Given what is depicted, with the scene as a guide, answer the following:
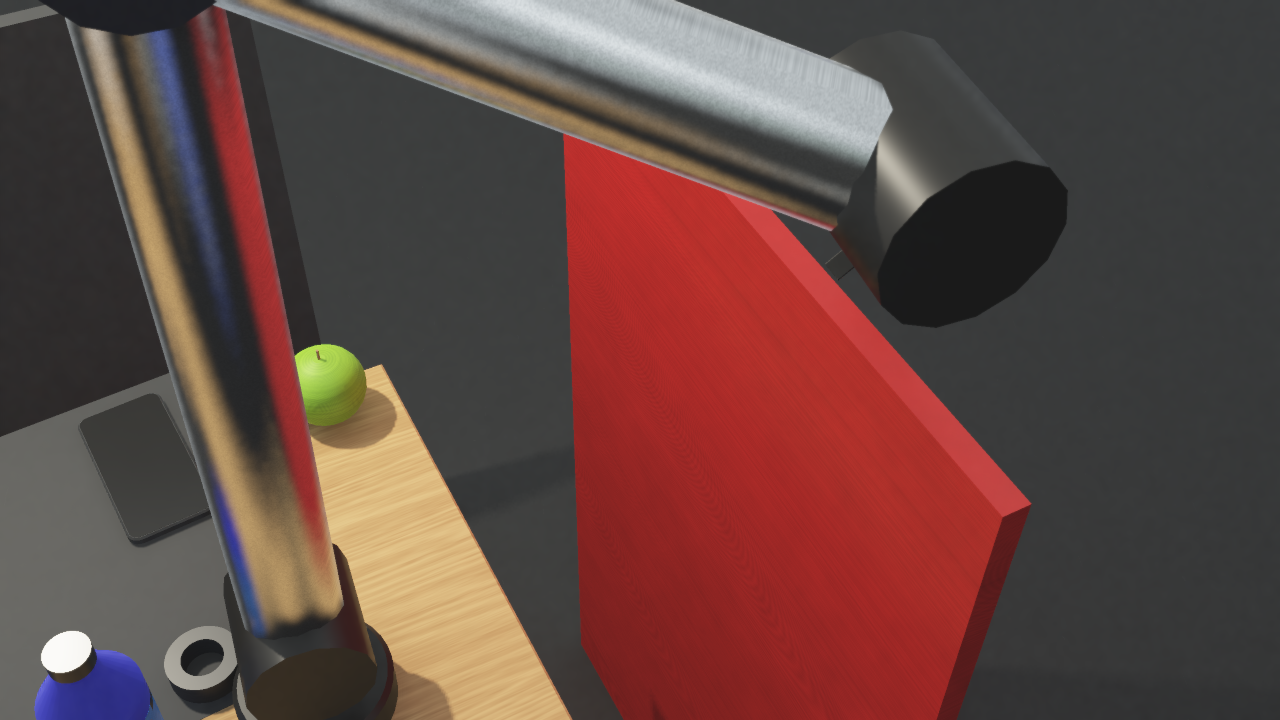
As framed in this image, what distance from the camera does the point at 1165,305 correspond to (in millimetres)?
2267

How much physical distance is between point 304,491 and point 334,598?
12.1 centimetres

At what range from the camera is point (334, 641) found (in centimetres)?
93.2

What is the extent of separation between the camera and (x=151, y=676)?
1064mm

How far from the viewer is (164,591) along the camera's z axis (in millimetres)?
1117

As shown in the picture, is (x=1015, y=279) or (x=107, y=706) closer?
(x=1015, y=279)

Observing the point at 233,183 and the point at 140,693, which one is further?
the point at 140,693

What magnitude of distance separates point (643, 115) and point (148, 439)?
0.786m

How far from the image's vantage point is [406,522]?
3.830ft

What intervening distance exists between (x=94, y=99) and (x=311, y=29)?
125 mm

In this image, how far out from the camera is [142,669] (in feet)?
3.505

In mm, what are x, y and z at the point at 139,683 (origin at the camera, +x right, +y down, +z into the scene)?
(-327, 211, 919)

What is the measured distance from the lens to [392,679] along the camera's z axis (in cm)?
102.9

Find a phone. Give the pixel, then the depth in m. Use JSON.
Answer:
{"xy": [145, 467], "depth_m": 1.193}

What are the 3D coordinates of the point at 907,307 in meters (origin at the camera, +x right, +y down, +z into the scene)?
(0.113, -0.022, 0.595)

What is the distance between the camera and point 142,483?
1181 millimetres

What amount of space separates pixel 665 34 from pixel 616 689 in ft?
4.185

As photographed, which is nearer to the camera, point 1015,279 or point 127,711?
point 1015,279
